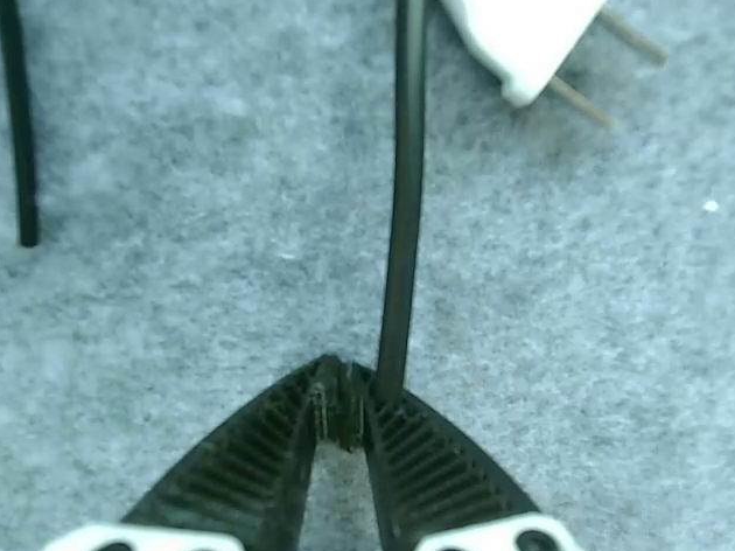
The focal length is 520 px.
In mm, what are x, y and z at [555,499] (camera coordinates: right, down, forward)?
(46, 54, 126)

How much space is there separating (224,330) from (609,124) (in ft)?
0.289

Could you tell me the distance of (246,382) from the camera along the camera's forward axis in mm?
119

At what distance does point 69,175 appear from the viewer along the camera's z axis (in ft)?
0.343

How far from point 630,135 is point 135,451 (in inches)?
5.00

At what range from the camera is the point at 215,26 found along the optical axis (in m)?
0.095

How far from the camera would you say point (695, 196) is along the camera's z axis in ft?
0.334

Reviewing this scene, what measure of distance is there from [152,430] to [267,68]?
84 mm

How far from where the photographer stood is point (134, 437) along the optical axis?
12.4cm

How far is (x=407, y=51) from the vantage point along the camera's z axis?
3.20 inches

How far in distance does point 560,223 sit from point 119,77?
8.8 centimetres

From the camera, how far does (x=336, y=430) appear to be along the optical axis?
11.0 cm

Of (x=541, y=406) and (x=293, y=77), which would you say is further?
(x=541, y=406)

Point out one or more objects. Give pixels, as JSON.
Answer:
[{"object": "black cord", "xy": [399, 195]}]

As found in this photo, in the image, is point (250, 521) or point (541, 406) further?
point (541, 406)

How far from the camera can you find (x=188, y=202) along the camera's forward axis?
0.106m

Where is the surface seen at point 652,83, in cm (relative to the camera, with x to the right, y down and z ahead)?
(5.2, -3.5, 9.6)
